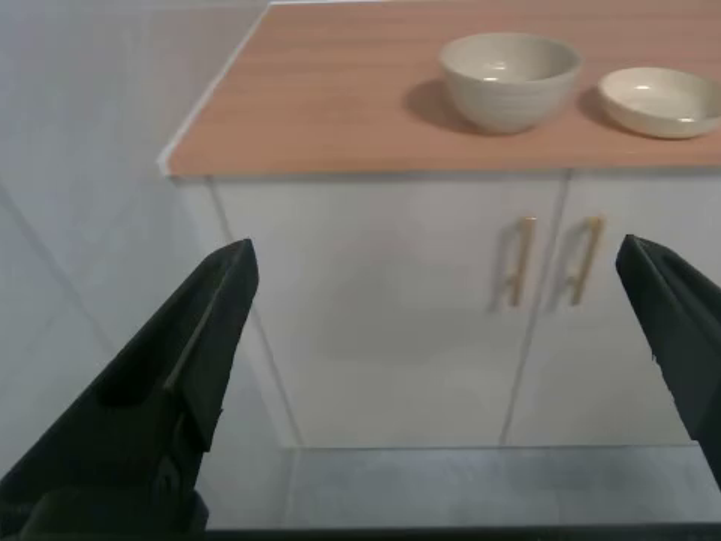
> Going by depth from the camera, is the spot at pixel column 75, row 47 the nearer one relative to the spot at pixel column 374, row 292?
Yes.
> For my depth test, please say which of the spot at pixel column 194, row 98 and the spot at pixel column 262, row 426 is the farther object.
The spot at pixel column 262, row 426.
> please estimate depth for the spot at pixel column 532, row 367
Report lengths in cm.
69.9cm.
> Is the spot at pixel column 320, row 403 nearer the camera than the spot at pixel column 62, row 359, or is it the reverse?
The spot at pixel column 62, row 359.
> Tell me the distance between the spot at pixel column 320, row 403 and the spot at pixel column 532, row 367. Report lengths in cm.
33.1cm.
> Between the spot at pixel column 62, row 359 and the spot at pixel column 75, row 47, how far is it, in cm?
20.6cm.
